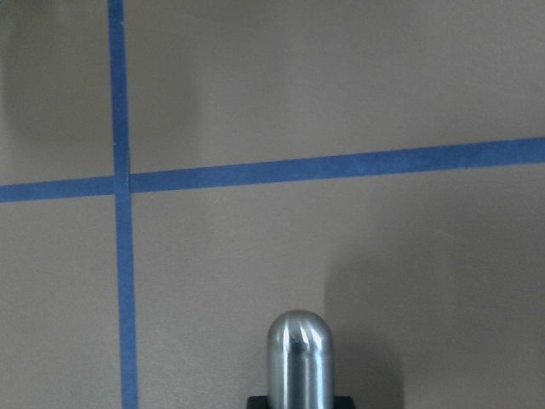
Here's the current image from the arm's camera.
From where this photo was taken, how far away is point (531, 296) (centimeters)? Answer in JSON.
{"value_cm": 14.9}
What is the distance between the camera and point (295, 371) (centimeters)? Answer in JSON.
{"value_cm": 13.8}
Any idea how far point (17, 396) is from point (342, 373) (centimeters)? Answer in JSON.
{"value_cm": 18.5}
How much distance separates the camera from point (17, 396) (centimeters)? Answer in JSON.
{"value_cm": 22.1}
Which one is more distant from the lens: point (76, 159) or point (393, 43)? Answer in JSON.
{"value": "point (76, 159)"}
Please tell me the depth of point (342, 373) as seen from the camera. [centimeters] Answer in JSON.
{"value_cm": 16.9}
